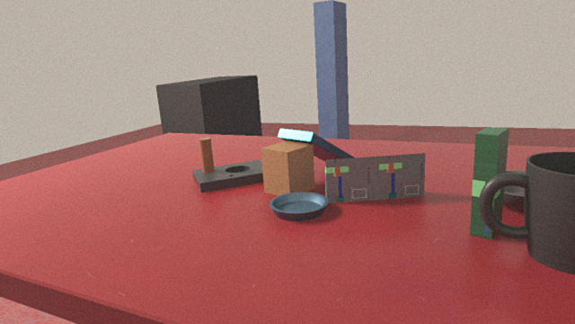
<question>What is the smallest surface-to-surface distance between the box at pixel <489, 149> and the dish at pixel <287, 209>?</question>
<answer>Around 5.4 inches.</answer>
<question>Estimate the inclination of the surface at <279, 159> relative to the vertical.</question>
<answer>Around 0 degrees.</answer>
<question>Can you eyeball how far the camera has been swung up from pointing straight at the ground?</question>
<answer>Around 75 degrees.</answer>
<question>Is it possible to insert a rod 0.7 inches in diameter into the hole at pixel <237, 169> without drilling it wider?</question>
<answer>Yes.</answer>
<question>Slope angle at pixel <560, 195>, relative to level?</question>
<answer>Around 88 degrees.</answer>
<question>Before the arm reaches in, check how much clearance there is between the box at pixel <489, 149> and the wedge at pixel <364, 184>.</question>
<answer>Around 3.3 inches.</answer>
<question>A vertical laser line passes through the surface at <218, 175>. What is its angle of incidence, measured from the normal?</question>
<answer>Around 2 degrees.</answer>
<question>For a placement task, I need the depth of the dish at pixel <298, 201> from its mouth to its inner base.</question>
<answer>Around 0.3 inches.</answer>
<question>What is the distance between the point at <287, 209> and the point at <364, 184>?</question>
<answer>Around 3.5 inches.</answer>
